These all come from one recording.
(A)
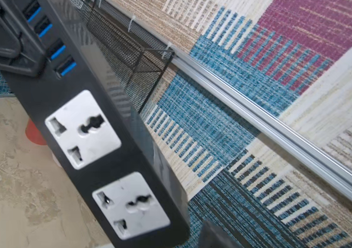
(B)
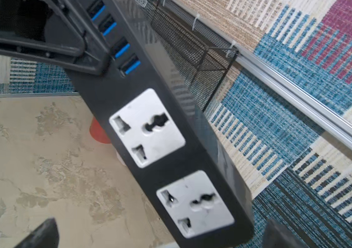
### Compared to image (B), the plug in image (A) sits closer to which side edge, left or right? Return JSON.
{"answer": "left"}

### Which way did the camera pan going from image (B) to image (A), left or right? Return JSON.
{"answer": "right"}

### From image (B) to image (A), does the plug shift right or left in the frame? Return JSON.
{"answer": "left"}

